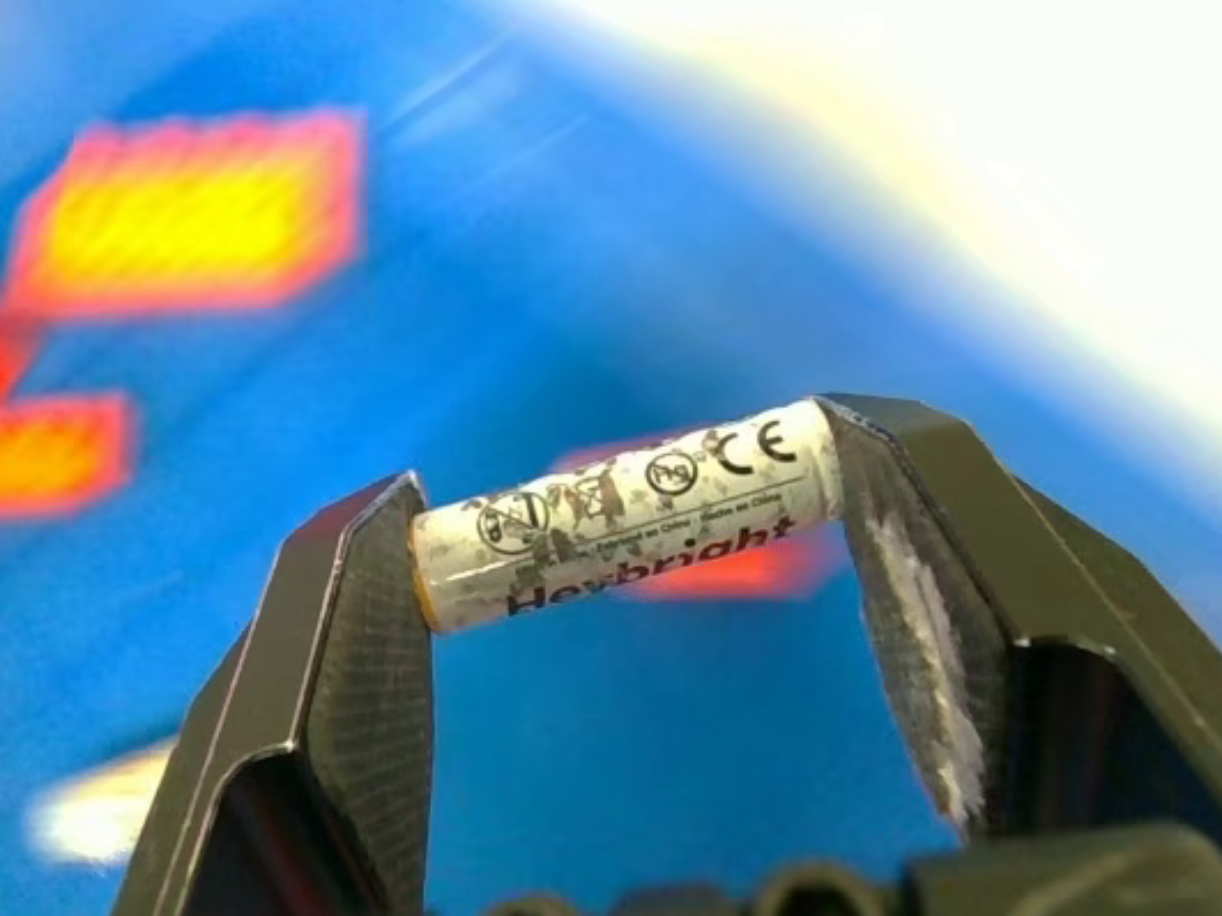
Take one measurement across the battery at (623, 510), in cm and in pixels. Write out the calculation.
Physical size ≈ 1.3 cm
Edge pixels: (609, 459), (642, 578)
Apparent size = √((642 − 609)² + (578 − 459)²) = 123 px
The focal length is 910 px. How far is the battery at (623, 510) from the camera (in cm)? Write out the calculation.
Depth = focal length × physical size / apparent size = 910 × 1.3 / 123 = 9.6 cm
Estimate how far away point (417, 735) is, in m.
0.082
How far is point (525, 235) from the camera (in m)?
0.194
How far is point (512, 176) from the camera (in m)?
0.200
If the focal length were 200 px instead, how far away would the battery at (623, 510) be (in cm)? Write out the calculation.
Depth = focal length × physical size / apparent size = 200 × 1.3 / 123 = 2.1 cm
